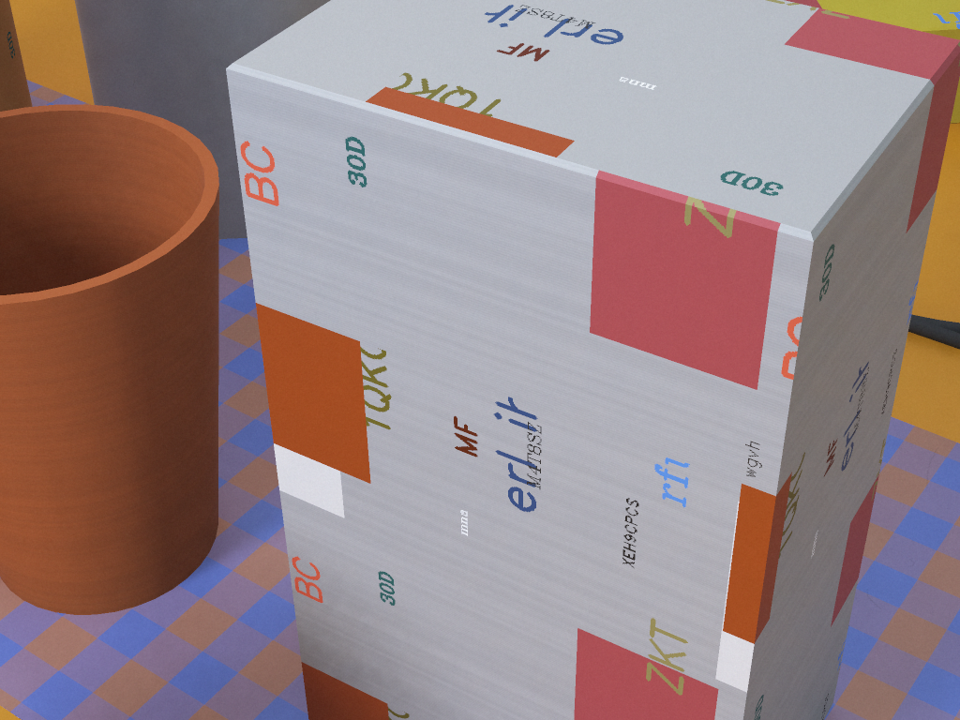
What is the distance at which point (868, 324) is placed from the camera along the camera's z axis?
241mm

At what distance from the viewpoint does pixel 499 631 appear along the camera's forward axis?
0.907ft

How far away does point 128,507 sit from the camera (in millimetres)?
339

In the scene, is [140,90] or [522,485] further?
[140,90]

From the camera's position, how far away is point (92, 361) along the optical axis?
1.004ft

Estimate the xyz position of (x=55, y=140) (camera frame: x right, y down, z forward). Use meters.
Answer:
(-0.099, -0.051, 0.353)

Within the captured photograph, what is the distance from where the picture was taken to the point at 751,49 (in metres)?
0.236

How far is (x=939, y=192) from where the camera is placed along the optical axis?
19.86 inches

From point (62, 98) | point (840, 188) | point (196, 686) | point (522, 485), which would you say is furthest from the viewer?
point (62, 98)

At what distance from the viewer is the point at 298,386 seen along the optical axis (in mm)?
268

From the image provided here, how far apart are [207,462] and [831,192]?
195mm

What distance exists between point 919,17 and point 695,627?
0.339 m

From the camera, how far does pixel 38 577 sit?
35.2cm

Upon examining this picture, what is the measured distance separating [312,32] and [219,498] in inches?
7.01

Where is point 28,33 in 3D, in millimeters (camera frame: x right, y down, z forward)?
(-180, -130, 607)

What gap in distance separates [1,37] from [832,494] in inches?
14.04

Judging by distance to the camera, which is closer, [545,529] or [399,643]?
[545,529]

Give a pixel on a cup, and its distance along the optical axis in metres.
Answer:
(106,356), 0.307 metres
